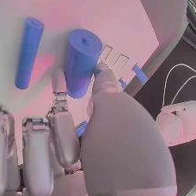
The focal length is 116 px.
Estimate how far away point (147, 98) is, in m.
0.696
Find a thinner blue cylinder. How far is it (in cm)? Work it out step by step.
Location: (28, 52)
Edges: (22, 88), (35, 19)
Size in the image = √((35 - 22)² + (88 - 19)²) = 70 px
Real size ≈ 4.9 cm
Depth = focal length × real size / size in the image = 116 × 4.9 / 70 = 8.1 cm
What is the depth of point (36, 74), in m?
0.119
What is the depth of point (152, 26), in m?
0.202
